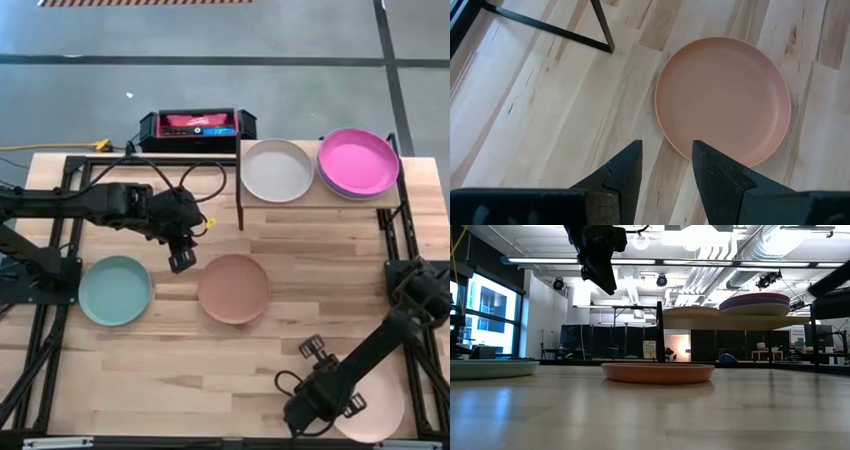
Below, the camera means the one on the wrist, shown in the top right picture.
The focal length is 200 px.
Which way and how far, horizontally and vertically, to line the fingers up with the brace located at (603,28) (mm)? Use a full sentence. The in-plane displacement between the gripper axis and the brace located at (603,28) amounts to 65 mm to the left and 69 mm up.
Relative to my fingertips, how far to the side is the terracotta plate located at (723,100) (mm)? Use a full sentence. The side-to-side move that centers the gripper on the terracotta plate located at (723,100) is 94 mm to the right.
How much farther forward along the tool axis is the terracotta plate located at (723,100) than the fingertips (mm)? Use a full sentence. The remaining forward travel before the fingers are even with the terracotta plate located at (723,100) is 187 mm.
